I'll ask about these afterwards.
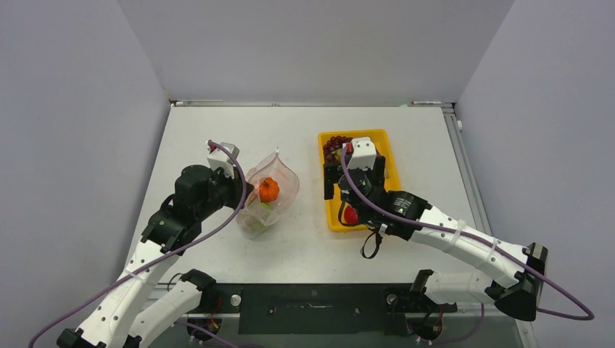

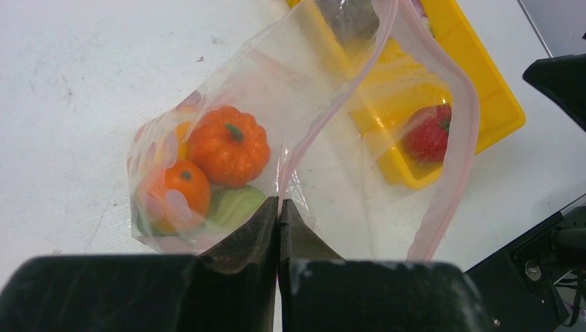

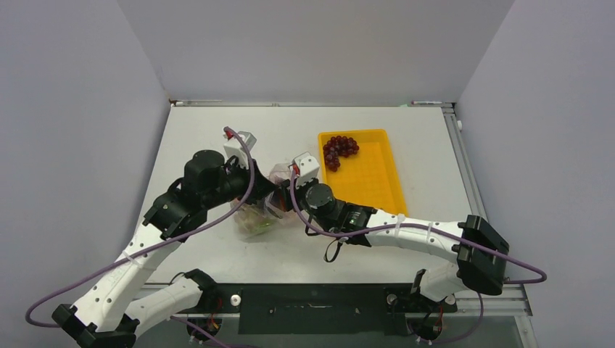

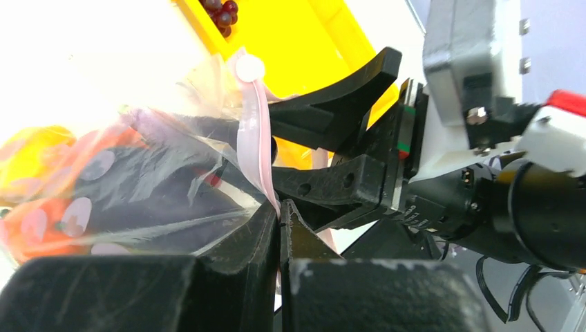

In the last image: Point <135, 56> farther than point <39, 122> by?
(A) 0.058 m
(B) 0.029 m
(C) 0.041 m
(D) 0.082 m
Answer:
A
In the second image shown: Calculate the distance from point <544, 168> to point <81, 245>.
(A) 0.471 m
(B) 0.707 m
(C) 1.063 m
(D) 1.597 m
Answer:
B
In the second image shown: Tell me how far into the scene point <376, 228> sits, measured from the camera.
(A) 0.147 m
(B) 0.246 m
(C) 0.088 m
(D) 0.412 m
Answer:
D
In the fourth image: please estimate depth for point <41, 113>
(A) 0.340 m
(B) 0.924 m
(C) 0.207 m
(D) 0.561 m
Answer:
A
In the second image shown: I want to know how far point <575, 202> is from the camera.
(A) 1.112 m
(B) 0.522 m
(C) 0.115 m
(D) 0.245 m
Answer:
B
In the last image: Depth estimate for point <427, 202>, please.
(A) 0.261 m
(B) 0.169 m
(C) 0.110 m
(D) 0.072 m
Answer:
B
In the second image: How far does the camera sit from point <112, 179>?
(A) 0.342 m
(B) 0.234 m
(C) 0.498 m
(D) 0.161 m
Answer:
A
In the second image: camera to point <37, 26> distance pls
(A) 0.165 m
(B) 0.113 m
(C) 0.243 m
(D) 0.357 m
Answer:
D
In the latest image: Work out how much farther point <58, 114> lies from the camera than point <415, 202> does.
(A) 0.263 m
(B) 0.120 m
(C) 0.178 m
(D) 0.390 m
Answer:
C
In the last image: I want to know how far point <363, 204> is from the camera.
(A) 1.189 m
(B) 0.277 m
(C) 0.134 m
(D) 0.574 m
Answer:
C
